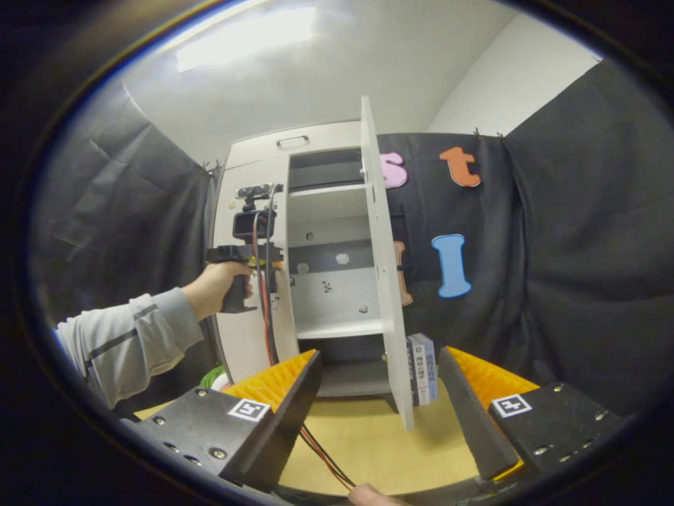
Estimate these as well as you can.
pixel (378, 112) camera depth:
206.2cm
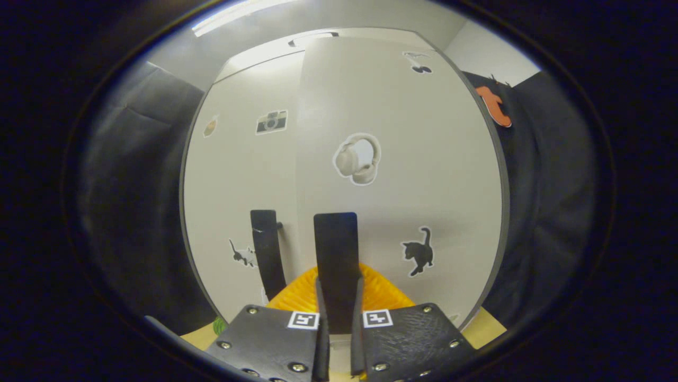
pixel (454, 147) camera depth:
16.3cm
